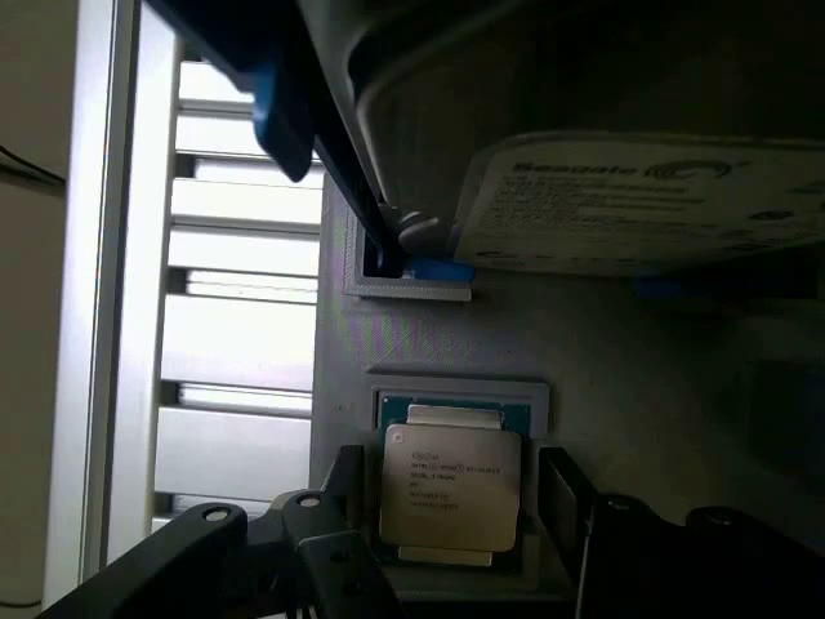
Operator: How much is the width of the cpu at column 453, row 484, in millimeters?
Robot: It's about 41 millimeters across.
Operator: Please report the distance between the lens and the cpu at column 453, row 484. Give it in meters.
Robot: I'd estimate 0.150 meters.
